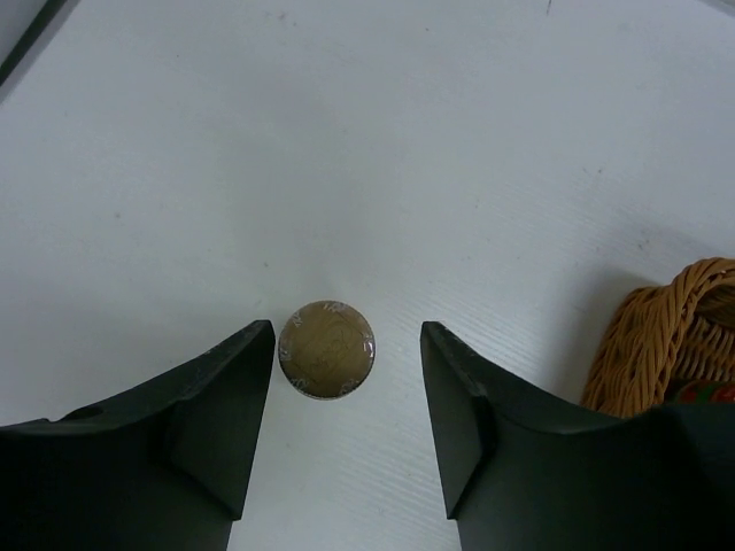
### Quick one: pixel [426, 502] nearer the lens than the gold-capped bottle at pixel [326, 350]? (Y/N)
N.

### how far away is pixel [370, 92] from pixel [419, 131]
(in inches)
About 1.7in.

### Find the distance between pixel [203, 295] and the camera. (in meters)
About 0.274m.

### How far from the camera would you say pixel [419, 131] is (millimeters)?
About 304mm.

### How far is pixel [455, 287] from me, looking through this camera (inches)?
About 11.3in.

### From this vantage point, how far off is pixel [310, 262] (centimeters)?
About 28.3cm.

